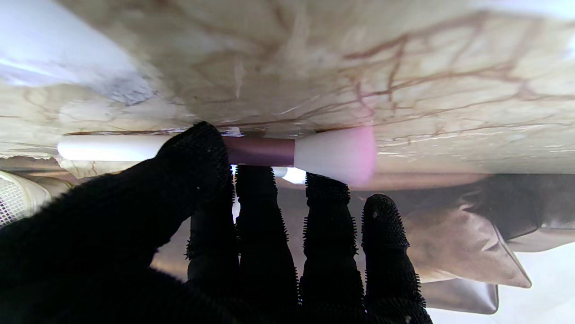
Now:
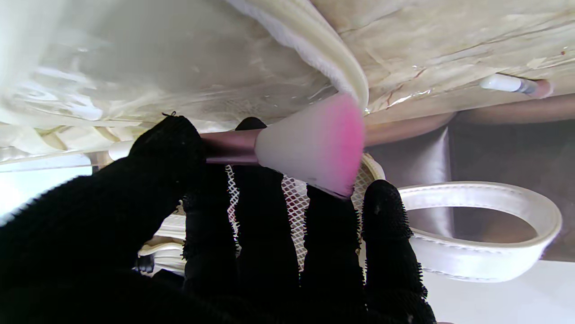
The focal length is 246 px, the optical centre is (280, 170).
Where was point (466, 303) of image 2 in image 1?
out of view
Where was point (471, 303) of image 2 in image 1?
out of view
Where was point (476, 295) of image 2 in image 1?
out of view
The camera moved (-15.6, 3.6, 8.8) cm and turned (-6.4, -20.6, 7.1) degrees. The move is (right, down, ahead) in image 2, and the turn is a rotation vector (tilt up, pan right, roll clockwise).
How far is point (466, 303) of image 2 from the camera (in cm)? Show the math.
Same point in image 1: out of view, so can't triangulate
Estimated depth ≈ 36.4 cm
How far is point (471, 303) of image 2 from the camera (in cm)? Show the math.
Same point in image 1: out of view, so can't triangulate
Estimated depth ≈ 36.1 cm
